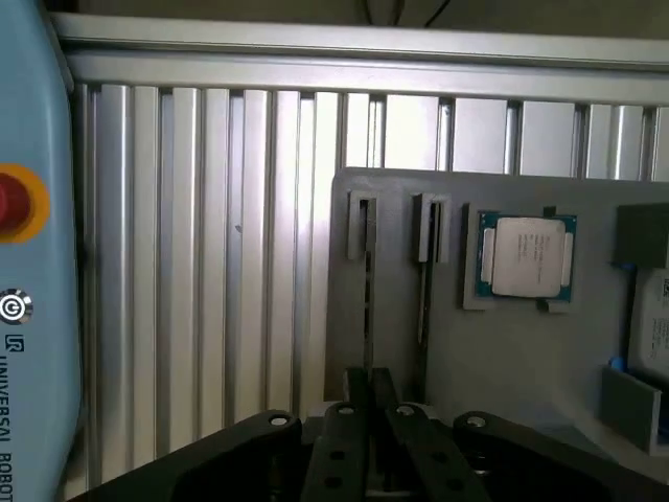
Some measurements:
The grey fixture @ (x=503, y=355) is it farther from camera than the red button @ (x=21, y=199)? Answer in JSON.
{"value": true}
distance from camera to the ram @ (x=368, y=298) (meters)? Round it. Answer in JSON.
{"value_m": 0.23}
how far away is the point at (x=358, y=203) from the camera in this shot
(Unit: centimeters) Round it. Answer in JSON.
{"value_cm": 21}
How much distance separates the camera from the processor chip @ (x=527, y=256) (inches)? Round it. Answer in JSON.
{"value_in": 9}
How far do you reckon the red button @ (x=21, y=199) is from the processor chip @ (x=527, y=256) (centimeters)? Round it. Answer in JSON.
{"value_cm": 25}
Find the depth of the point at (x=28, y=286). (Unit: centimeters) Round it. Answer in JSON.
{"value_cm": 19}
